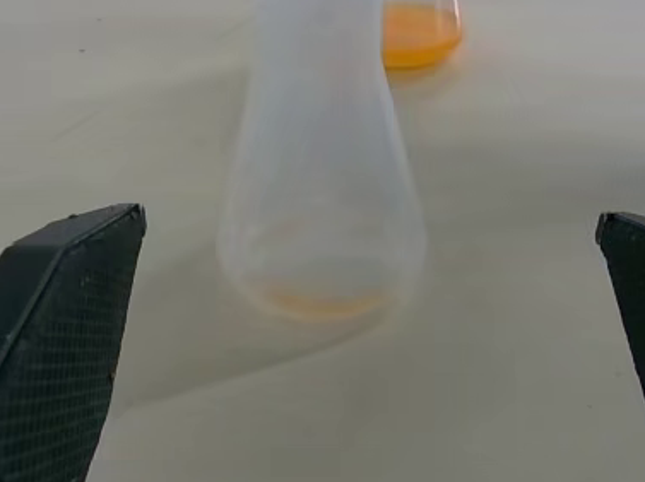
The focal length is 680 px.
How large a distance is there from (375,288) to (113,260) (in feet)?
0.555

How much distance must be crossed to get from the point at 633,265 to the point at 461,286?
0.159 meters

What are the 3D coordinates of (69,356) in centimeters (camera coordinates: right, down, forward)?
(-2.7, 1.2, 7.4)

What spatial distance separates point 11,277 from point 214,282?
0.599ft

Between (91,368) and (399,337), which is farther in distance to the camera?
(399,337)

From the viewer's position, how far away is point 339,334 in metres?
0.233

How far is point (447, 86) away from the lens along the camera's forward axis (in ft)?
1.319

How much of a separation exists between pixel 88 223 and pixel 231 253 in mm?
180

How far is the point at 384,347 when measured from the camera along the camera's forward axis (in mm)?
228

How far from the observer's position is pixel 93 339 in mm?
80

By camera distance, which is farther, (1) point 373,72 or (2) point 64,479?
(1) point 373,72

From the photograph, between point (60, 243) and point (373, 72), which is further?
point (373, 72)

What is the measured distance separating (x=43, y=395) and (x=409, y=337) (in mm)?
173

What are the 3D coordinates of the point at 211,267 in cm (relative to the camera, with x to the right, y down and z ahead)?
(-4.2, 1.0, 25.9)

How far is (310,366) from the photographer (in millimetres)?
222

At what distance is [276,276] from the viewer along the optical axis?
0.254 m

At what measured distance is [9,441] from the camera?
6.3 centimetres

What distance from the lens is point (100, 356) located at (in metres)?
0.083

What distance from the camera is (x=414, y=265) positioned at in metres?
0.260

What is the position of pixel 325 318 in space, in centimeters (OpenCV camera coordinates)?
(0.1, 2.7, 23.8)
